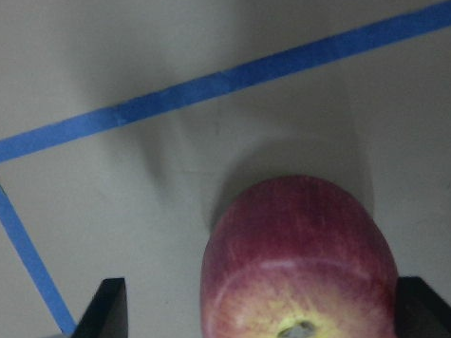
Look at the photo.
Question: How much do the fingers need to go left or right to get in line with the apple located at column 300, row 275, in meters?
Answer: right by 0.012

